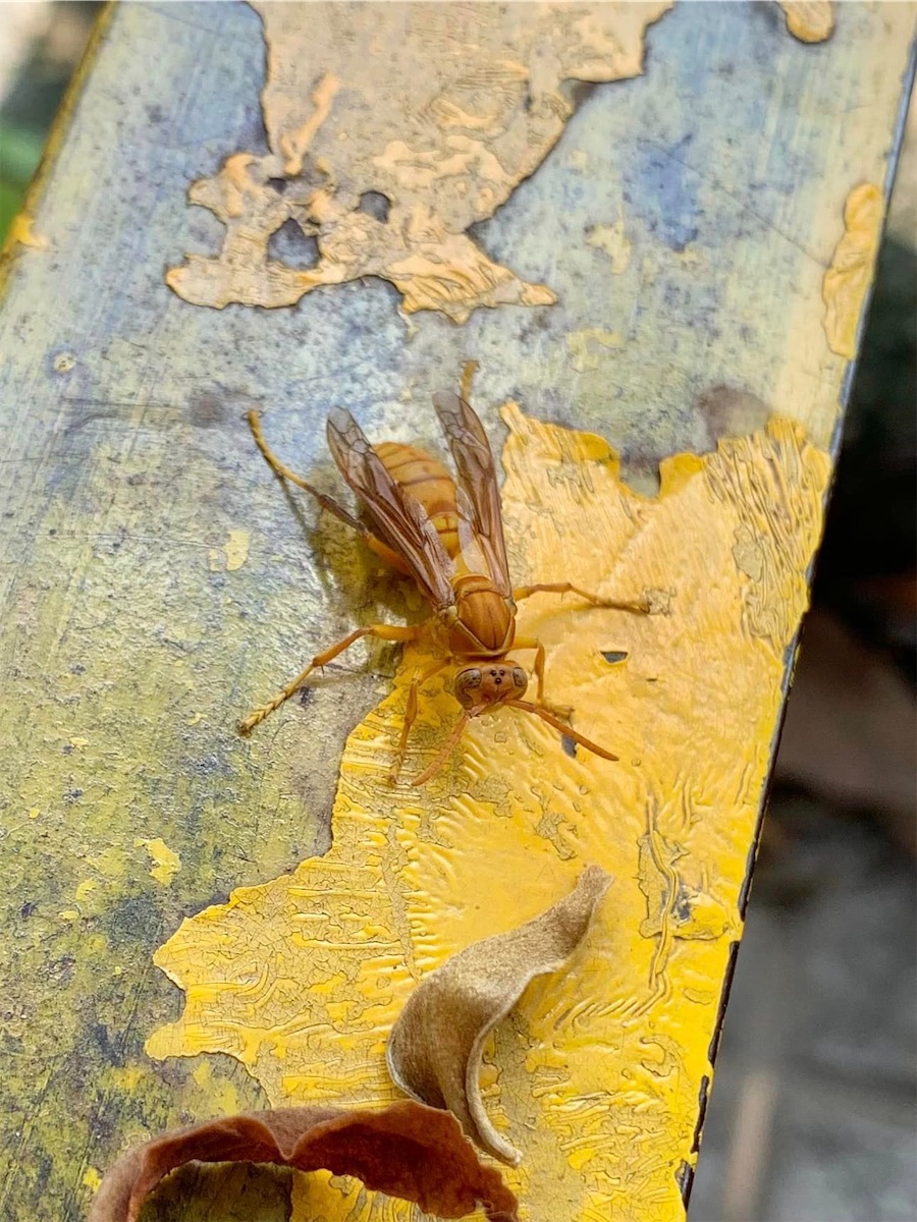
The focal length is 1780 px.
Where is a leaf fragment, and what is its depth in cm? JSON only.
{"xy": [478, 1009], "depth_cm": 12.8}
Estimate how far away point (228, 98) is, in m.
0.161
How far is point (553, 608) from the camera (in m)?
0.148
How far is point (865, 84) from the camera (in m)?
0.172
